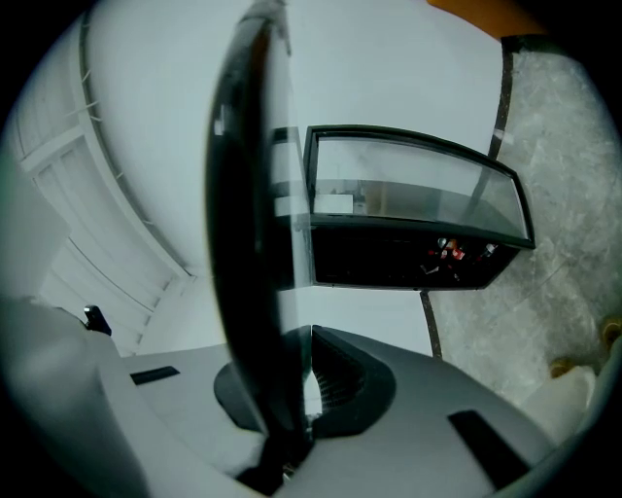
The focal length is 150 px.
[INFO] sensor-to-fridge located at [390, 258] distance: 71.4 centimeters
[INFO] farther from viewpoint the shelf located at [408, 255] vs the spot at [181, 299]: the spot at [181, 299]
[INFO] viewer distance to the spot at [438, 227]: 33.6 centimeters
